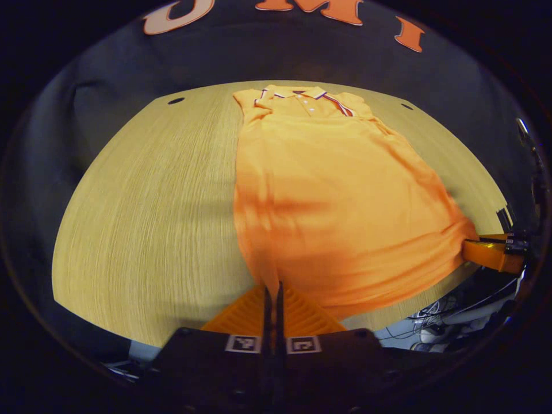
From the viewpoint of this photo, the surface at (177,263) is 142 mm away.
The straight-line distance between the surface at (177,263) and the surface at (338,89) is 633 mm.
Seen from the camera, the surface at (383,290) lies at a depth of 126 mm.
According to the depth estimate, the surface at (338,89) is 443 mm from the camera.
